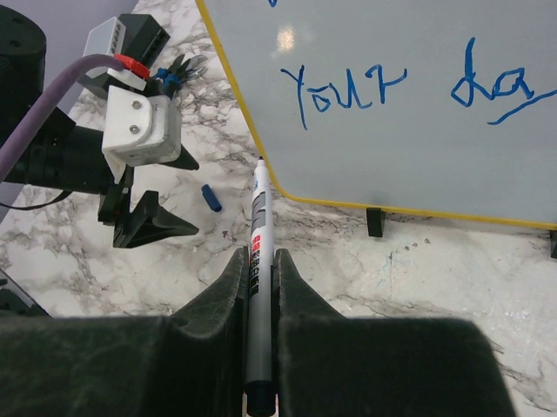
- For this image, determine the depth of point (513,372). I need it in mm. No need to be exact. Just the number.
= 249
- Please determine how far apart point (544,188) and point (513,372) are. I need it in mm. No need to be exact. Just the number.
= 136
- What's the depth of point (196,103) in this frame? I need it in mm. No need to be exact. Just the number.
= 526
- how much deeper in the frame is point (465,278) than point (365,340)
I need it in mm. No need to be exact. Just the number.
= 250
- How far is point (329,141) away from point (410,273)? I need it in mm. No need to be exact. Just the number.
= 138
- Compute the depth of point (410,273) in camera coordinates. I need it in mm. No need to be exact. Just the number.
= 304
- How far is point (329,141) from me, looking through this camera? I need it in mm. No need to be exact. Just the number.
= 283
